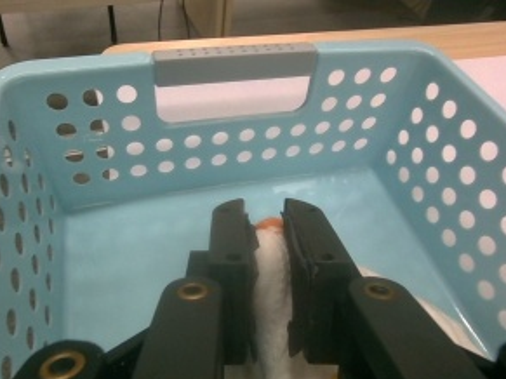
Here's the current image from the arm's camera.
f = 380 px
(1) How long do you think the grey handle @ (x=204, y=65) is, in cm? Roughly is fine.
Solution: around 8 centimetres
(2) How much distance separates the camera from the basket @ (x=456, y=207), in cm? Roughly is fine.
Solution: around 19 centimetres
